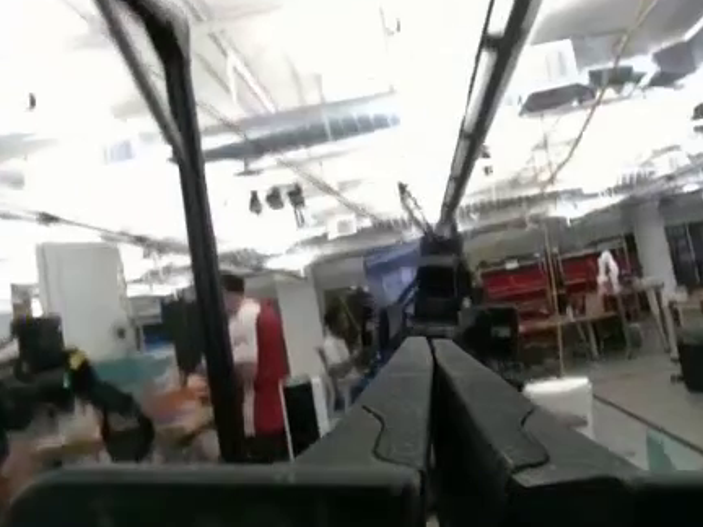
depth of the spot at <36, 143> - 3.04 metres.
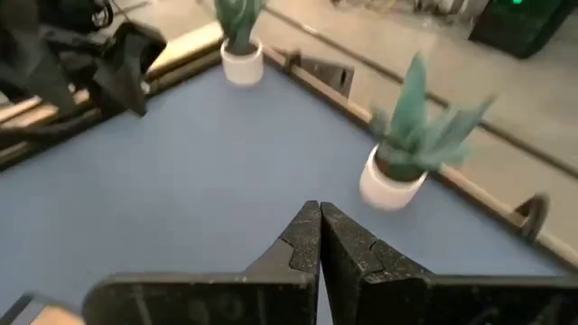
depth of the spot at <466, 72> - 2.51 metres.
